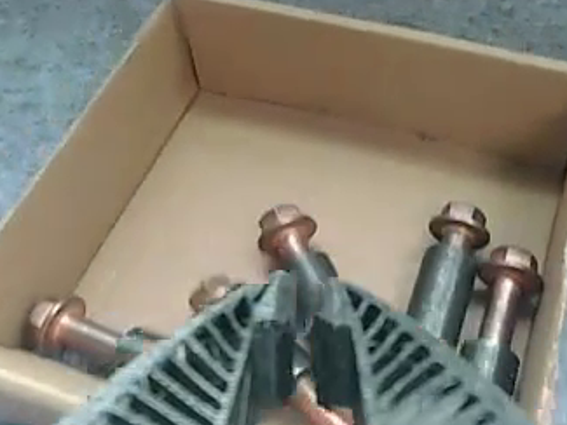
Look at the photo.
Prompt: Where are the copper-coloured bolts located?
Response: In the open box

Prompt: Looking at this photo, what's the depth of the cardboard box at (374, 47) (mm)? Roughly is fine. Write numbers in words.
Response: two hundred sixty-three millimetres

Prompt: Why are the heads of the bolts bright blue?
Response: The heads of the bolts are not bright blue; they are copper-coloured.

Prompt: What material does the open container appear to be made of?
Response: Brown cardboard

